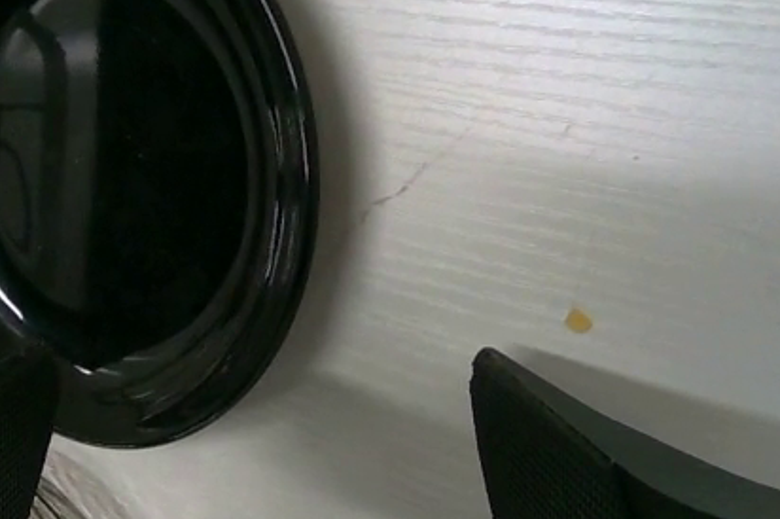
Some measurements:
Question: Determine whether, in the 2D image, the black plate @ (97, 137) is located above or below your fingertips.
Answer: The black plate @ (97, 137) appears above the fingertips in the 2D image.

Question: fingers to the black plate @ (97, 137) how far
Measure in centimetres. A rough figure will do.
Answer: It measures 9 cm.

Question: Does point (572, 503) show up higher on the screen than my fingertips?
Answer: No.

